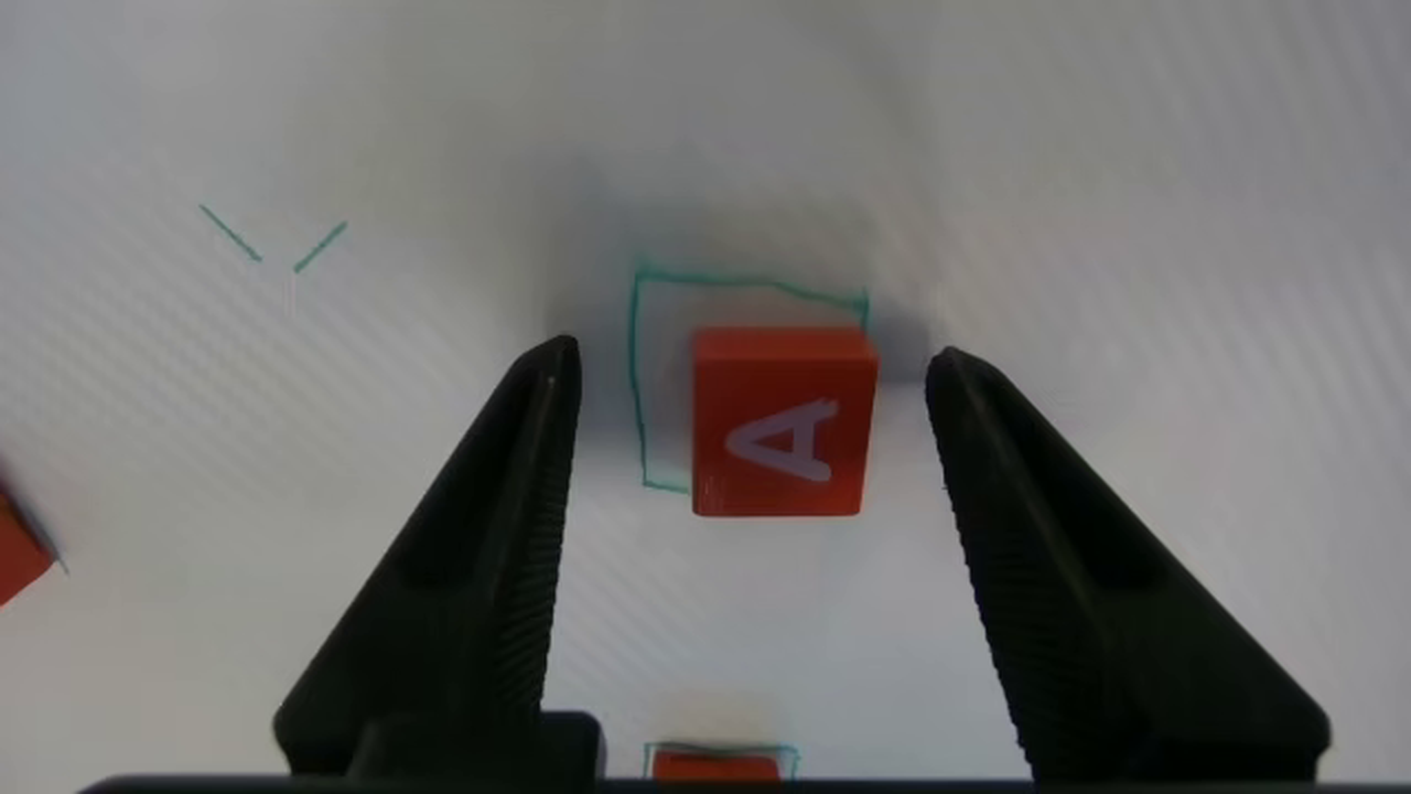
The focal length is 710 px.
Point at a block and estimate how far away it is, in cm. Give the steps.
Position in the image: (785, 378)
Edges: (784, 329), (784, 514)
Span in pixels = 514 - 329 = 185 px
True span: about 3.2 cm
Distance from the camera = focal length * true span / span in pixels = 710 * 3.2 / 185 = 12.3 cm
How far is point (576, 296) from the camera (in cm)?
12.2
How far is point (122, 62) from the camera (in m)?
0.106
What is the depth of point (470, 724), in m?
0.068
